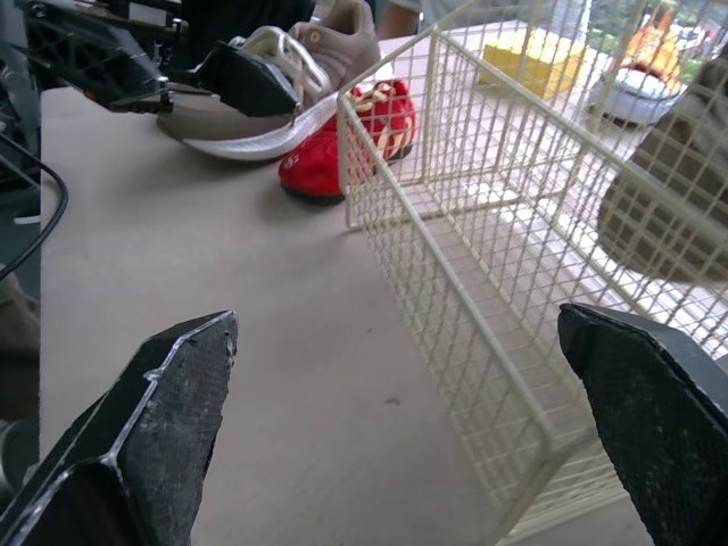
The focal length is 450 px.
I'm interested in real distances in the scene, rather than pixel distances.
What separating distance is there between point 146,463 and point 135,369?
0.051 feet

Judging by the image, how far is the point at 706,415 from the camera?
0.201 ft

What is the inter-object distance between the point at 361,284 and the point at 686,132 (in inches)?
7.80

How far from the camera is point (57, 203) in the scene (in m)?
0.375

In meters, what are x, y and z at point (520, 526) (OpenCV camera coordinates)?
(0.071, 0.114, 0.199)

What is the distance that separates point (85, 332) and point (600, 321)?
0.963 feet

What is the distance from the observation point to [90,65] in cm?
17.9

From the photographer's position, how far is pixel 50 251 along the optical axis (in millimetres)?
333

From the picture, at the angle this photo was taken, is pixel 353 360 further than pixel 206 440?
Yes

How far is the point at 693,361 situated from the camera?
0.068 metres

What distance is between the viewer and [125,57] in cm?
16.9

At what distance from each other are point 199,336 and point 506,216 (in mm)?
307

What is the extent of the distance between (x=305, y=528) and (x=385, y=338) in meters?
0.113

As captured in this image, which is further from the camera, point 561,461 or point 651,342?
point 561,461

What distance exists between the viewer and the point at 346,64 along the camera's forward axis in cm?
42.9

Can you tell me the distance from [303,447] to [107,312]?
16.4 centimetres

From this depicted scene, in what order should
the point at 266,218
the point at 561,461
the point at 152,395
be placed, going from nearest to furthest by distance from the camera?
the point at 152,395
the point at 561,461
the point at 266,218

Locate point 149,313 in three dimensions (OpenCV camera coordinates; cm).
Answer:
(-13.9, 2.6, 29.0)

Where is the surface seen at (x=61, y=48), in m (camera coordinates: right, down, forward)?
(-0.124, -0.093, 0.183)

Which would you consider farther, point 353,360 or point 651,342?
point 353,360

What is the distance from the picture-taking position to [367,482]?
21.4cm

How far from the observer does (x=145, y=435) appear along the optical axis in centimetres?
6.2

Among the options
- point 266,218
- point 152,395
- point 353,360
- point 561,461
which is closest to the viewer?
point 152,395
